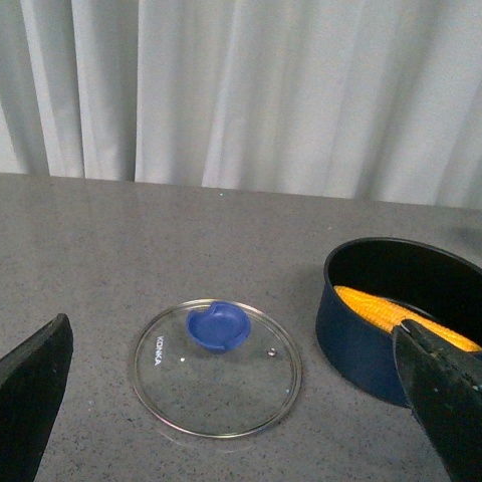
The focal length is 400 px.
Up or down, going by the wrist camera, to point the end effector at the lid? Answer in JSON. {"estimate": "down"}
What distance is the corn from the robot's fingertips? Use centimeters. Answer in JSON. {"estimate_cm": 33.7}
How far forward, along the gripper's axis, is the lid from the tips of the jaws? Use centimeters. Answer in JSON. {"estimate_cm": 20.3}
